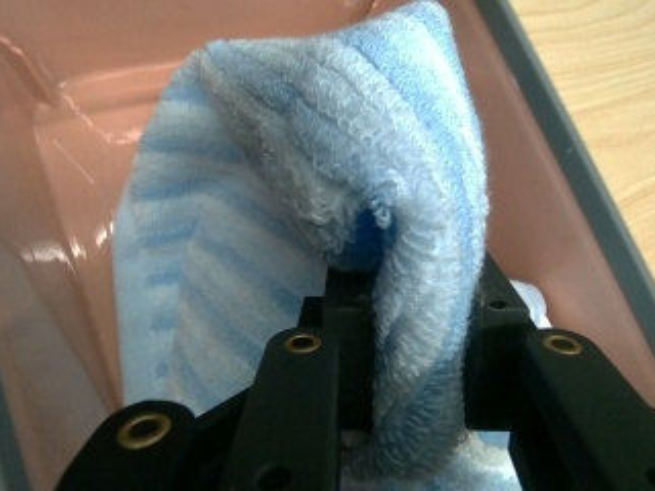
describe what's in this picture a black gripper is holding a fluffy blue and white striped towel over a pinkish bin with a grey rim.
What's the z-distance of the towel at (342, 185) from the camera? ~0.081 m
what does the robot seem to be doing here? picking up or putting down a towel
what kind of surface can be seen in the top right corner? it's a light surface with a wood grain look.
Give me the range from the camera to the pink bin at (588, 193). ~0.161 m
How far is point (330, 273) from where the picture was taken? ~0.092 m
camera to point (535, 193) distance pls ~0.181 m
